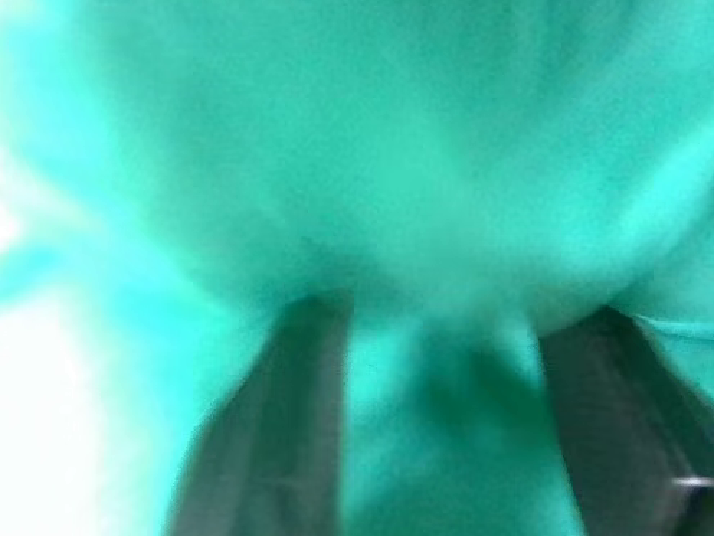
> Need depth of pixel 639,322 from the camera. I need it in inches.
2.8 inches
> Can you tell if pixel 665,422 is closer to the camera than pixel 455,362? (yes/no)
yes
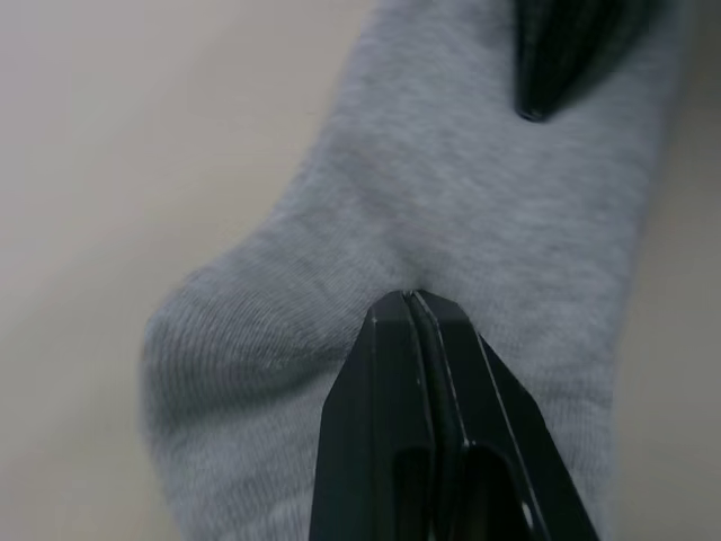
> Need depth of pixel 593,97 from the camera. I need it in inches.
4.2 inches
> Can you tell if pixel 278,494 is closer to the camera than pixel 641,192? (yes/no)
yes
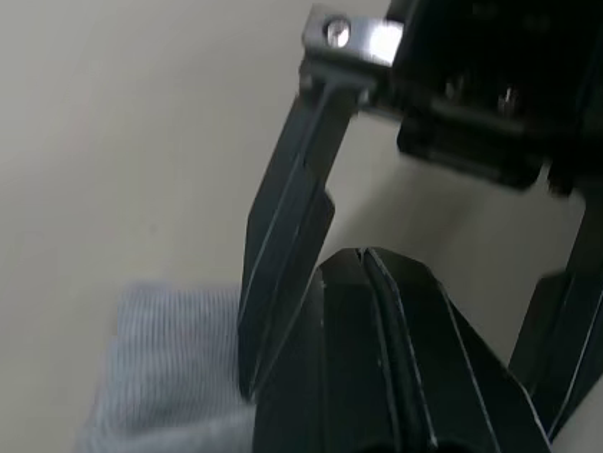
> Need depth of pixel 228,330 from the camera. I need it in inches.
4.8 inches
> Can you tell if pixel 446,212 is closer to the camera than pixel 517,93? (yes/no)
no
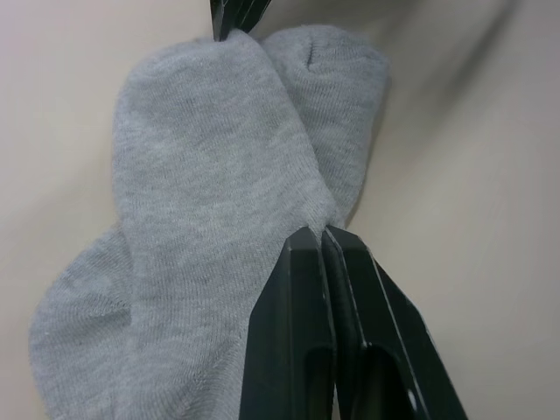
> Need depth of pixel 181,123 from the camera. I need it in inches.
5.2 inches
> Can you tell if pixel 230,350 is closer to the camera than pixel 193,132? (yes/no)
yes
